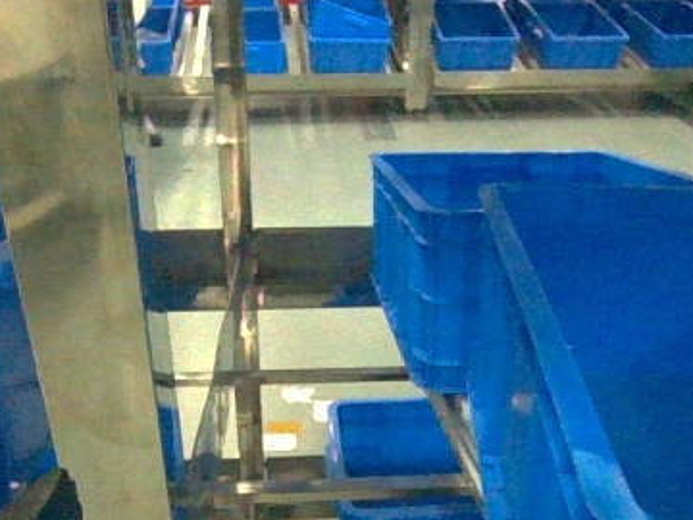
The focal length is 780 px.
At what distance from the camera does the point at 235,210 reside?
1.031m

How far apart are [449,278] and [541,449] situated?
12.59 inches

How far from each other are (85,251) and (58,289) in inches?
0.63

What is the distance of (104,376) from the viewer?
25.0 cm

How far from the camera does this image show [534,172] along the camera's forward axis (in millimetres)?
1068

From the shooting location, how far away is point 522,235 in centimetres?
61.0

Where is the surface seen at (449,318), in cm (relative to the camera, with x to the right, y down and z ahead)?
(8.6, 5.0, 65.3)

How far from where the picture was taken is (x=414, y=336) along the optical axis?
70.9 centimetres

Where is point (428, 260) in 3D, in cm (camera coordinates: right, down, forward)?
(6.9, 0.1, 66.0)

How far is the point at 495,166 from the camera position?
1.063m

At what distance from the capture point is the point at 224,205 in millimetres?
1033

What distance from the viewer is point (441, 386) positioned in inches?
25.93

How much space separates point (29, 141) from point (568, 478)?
21.0 cm

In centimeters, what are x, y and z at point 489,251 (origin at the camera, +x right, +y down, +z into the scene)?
(10.1, -0.6, 55.1)

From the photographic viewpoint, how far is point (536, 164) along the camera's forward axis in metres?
1.069
